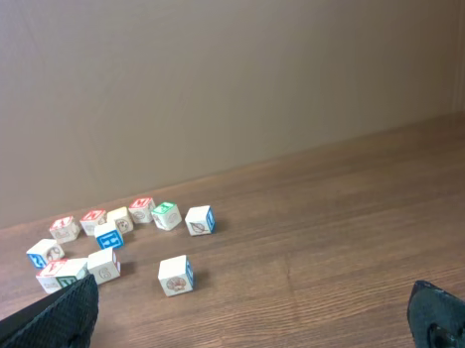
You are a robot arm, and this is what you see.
Q: Seen from the camera, which direction should I sweep my arm to get from the pale cream cube located at <104, 268> over to the blue-lettered cube located at <200, 217>: left or right?
A: right
Q: From the camera's angle, does the blue-lettered cube located at <200, 217> head right if it's pushed away from the pale cream cube located at <104, 268>?
A: yes
